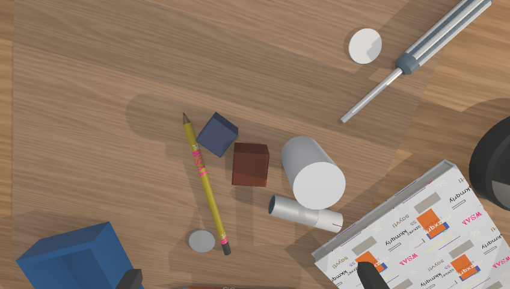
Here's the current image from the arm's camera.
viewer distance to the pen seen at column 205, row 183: 230 mm.
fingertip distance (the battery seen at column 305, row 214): 139 mm.
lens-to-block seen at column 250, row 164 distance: 204 mm.
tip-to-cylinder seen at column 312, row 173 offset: 41 mm right, then 3 mm up, then 77 mm forward.
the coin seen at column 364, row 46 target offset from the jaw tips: 90 mm right, then 82 mm up, then 136 mm forward.
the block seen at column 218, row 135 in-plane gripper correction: 23 mm left, then 19 mm up.
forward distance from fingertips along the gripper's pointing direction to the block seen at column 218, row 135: 113 mm.
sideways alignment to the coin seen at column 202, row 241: 45 mm left.
